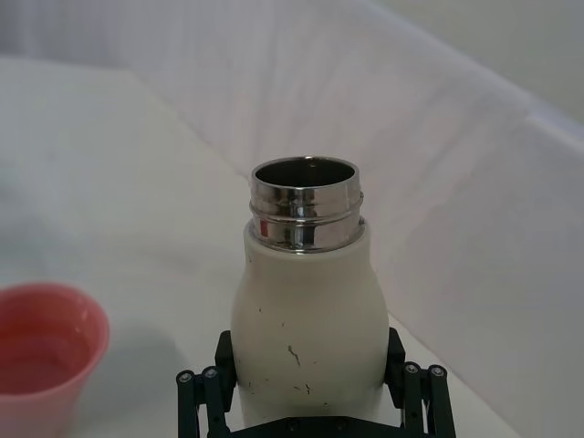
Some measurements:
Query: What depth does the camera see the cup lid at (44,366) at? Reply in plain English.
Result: Somewhere near 23.6 centimetres.
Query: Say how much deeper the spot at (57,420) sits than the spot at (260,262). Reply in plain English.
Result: Around 7.4 centimetres, I think.
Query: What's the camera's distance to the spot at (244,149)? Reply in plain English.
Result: Estimated at 58.9 centimetres.
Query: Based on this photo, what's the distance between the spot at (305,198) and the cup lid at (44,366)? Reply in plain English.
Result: I get 23.0 centimetres.
